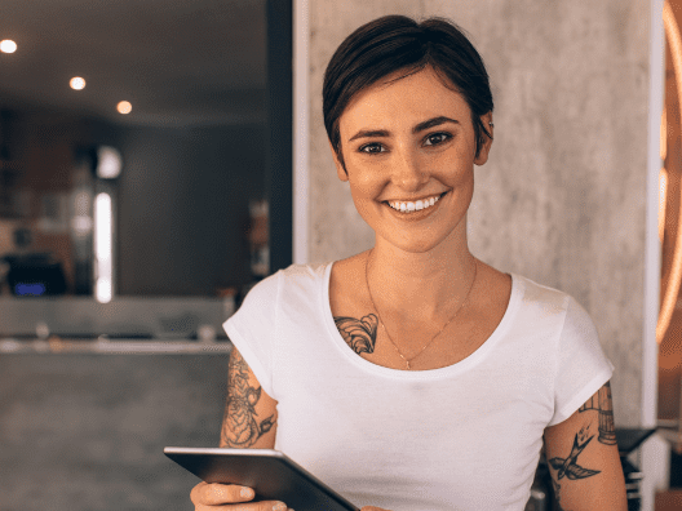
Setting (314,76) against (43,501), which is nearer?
(314,76)

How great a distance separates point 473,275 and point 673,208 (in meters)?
1.05

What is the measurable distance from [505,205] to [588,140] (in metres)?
0.27

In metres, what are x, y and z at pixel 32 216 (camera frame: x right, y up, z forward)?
(-2.08, 0.26, 4.72)

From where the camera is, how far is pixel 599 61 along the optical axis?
176 cm

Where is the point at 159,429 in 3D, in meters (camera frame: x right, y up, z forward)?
(-0.89, -0.85, 3.37)

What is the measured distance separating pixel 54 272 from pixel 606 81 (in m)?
3.43

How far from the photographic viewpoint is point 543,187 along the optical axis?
175cm

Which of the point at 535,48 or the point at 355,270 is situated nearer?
the point at 355,270

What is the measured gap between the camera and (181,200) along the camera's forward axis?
4.46 m

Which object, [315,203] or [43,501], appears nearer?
[315,203]

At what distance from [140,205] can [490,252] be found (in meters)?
3.31

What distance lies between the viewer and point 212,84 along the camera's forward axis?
175 inches

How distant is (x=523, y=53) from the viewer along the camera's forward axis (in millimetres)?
1752

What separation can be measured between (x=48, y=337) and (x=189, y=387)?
99cm

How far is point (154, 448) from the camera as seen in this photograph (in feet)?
11.0

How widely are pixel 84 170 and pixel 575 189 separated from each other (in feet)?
12.3

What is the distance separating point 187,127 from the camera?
4.50m

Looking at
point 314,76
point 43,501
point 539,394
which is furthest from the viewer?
point 43,501

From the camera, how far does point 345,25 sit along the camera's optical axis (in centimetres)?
172

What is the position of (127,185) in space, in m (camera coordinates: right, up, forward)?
(-1.41, 0.46, 4.61)

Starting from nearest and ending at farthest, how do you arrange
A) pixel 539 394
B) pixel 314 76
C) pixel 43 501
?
pixel 539 394 < pixel 314 76 < pixel 43 501

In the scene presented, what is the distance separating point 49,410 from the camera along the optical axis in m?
3.38
